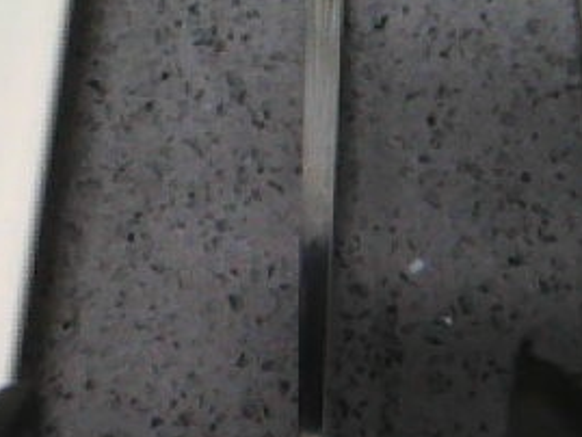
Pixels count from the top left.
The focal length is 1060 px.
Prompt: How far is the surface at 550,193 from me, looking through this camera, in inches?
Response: 9

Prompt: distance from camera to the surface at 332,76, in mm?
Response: 220

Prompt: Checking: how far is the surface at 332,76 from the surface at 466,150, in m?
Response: 0.03

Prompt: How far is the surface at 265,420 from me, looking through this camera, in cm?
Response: 21

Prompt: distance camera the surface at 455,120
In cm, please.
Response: 22

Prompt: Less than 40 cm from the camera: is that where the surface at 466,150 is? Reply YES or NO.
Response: YES

